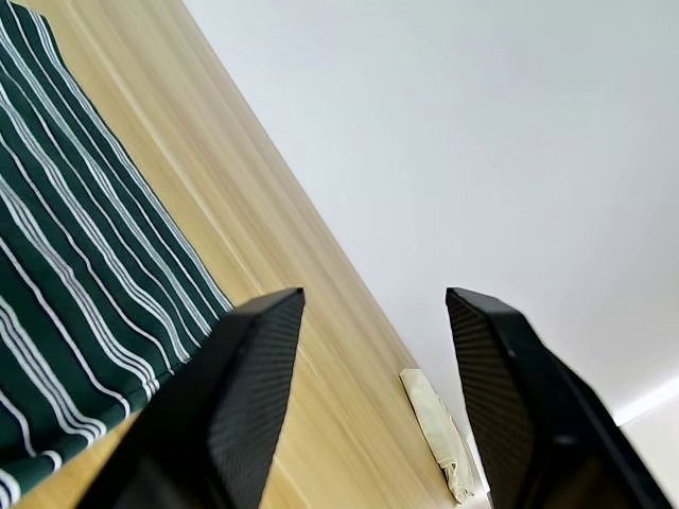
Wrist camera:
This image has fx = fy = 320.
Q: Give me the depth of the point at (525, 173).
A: About 60.5 centimetres.
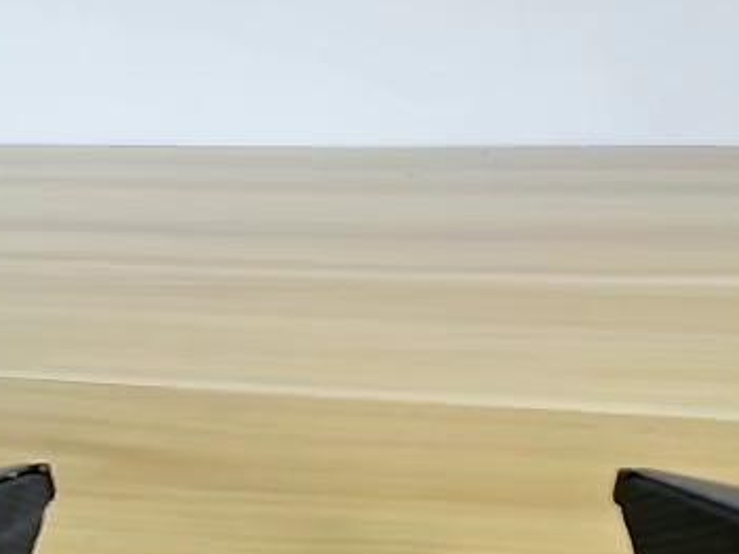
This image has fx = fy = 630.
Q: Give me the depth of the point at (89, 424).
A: About 19.7 centimetres.
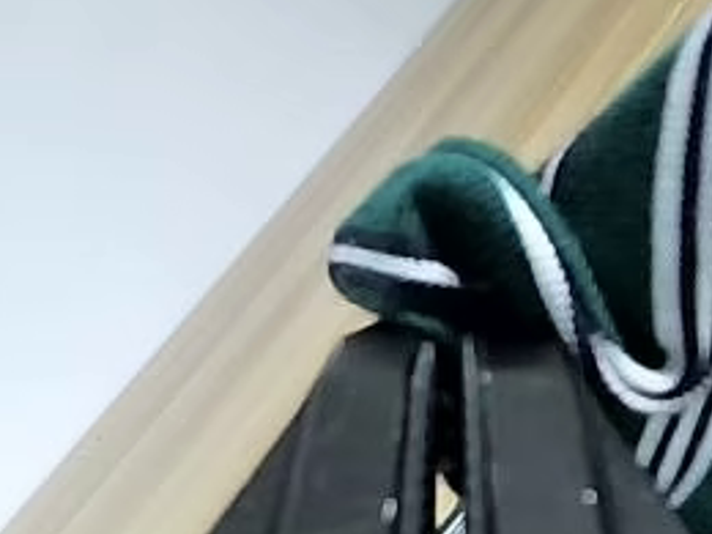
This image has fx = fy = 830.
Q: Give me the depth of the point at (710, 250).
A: About 8.1 centimetres.
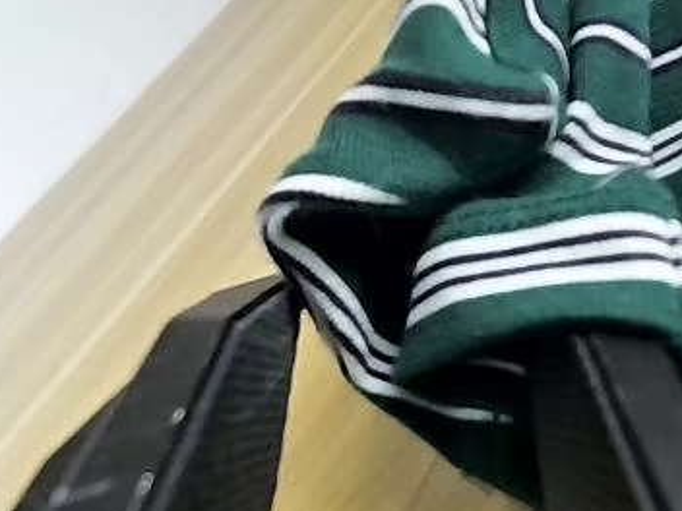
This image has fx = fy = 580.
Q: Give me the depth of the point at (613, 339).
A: About 6.4 centimetres.
